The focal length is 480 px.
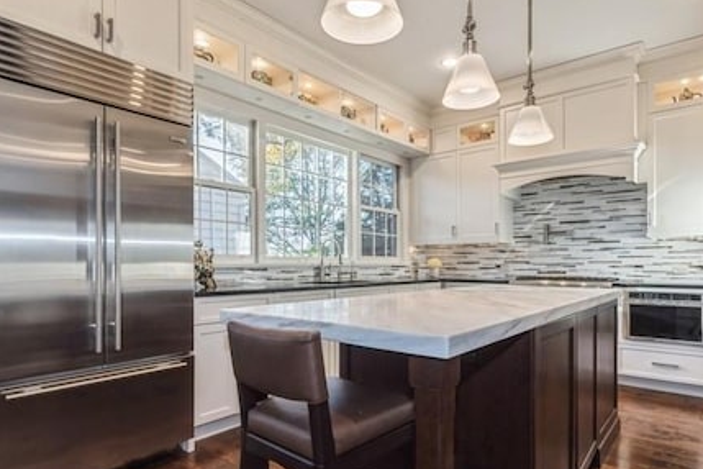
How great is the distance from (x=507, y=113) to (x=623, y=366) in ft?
8.15

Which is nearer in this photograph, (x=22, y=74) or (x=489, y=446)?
(x=489, y=446)

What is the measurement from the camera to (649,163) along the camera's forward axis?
3.95 metres

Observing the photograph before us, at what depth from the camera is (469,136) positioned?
16.7ft

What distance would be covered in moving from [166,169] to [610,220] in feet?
12.6

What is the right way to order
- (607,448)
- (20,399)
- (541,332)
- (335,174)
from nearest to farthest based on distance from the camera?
1. (541,332)
2. (20,399)
3. (607,448)
4. (335,174)

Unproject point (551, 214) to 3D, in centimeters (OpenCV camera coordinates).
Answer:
(201, -19, 475)

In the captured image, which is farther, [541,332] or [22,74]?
[22,74]

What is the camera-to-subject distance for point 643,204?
4.19m

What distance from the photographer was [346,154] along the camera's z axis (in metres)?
4.75

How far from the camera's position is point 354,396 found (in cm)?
141

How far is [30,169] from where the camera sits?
206 cm

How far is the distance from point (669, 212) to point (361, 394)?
3.59m

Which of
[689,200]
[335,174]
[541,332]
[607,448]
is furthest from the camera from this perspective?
[335,174]

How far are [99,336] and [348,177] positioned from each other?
2980 millimetres

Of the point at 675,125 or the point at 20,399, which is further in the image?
the point at 675,125

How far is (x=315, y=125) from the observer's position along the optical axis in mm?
4261

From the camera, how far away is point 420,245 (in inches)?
217

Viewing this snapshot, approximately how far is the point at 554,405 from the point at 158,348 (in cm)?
189

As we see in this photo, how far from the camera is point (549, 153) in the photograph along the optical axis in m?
4.24

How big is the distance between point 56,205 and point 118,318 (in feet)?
1.89

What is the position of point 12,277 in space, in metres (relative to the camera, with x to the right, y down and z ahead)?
(-1.39, 0.18, 1.99)

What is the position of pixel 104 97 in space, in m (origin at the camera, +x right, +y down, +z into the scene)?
(-1.15, -0.63, 2.31)
